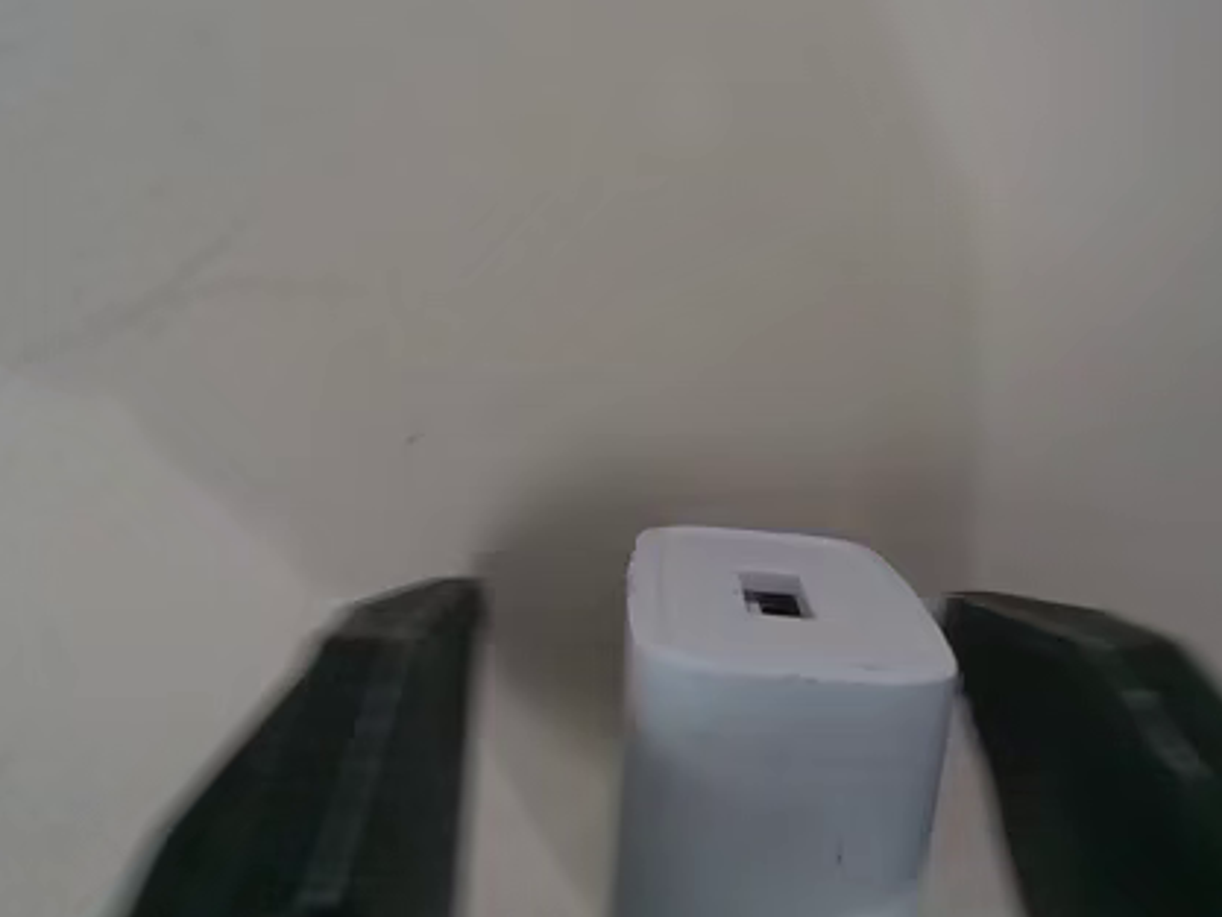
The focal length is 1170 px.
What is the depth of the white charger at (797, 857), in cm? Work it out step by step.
Real span ≈ 2.2 cm
Edge pixels: (620, 847), (924, 865)
Span in the image = sqrt((924 - 620)^2 + (865 - 847)^2) = 305 px
Distance from the camera = focal length * real span / span in the image = 1170 * 2.2 / 305 = 8.4 cm
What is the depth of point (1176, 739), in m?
0.074
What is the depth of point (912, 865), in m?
0.085
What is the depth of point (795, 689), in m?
0.080
